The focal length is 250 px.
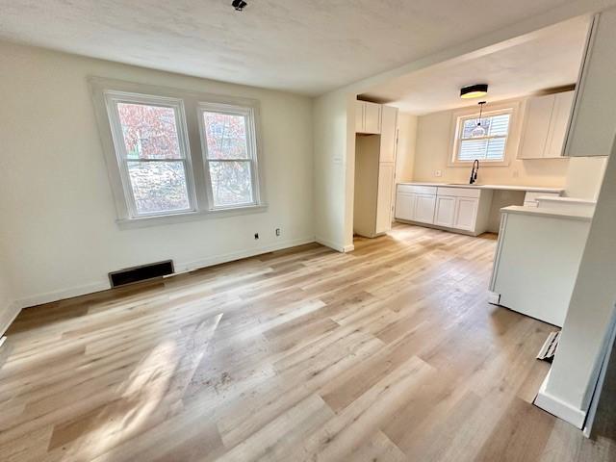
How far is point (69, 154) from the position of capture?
2.53 meters

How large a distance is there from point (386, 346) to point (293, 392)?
2.67ft

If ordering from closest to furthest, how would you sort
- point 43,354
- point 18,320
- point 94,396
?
point 94,396
point 43,354
point 18,320

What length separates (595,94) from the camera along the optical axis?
67.0 inches

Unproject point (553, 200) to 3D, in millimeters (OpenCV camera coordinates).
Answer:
(2684, -331, 2693)

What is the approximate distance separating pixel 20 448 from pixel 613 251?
3.07 metres

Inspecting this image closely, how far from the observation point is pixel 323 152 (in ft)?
13.4

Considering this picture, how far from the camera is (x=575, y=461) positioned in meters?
1.16

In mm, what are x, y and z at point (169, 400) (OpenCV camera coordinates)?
(-852, 1047, 1521)

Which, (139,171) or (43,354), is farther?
(139,171)

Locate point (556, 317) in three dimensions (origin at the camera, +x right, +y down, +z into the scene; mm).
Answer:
(2150, 744, 2133)

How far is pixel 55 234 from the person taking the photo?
258 cm

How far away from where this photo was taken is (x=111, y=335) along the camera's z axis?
2.13 meters

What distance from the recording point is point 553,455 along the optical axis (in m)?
1.19

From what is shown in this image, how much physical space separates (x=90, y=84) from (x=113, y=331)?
8.05 feet

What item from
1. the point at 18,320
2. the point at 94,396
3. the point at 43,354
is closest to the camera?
the point at 94,396

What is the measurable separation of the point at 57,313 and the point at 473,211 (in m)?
6.15

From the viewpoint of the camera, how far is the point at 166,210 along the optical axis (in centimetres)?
318

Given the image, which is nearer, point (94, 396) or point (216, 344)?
point (94, 396)

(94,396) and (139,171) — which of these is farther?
(139,171)

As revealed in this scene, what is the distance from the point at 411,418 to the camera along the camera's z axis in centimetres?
139

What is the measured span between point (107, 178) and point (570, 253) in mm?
4474

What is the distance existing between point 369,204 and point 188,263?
10.9ft
